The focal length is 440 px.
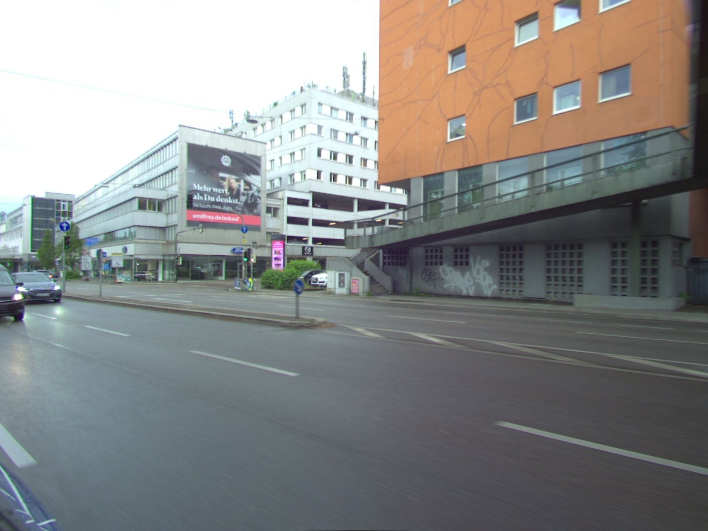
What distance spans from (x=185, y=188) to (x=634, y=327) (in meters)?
52.2

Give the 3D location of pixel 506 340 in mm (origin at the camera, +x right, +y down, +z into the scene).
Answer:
(3098, 1473, 8903)

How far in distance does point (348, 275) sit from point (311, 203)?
3921 centimetres

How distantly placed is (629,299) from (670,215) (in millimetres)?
3713

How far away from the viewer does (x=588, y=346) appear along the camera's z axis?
835cm

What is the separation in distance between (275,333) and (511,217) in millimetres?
13012

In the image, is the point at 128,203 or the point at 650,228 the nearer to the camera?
the point at 650,228

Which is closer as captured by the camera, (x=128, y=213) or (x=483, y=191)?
(x=483, y=191)

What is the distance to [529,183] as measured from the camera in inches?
876

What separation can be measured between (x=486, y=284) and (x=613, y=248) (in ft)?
21.7

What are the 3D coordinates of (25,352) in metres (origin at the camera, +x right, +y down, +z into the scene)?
(-6.20, 1.60, 8.44)

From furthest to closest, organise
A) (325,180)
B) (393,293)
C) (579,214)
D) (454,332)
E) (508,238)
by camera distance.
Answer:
(325,180) → (393,293) → (508,238) → (579,214) → (454,332)

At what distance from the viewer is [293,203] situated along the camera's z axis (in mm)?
67223

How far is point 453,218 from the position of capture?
21.7 meters

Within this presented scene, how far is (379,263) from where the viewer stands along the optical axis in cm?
3166

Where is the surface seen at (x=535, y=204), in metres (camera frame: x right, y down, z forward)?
(7.64, -2.51, 18.50)

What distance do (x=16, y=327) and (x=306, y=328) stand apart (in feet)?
27.3

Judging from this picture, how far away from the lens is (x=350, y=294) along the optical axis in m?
28.5

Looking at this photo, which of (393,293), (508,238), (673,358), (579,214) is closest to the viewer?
(673,358)

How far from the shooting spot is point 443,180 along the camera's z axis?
26.9 meters

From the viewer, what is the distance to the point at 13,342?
969cm

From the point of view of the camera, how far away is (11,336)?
10509mm

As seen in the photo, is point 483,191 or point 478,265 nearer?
point 483,191
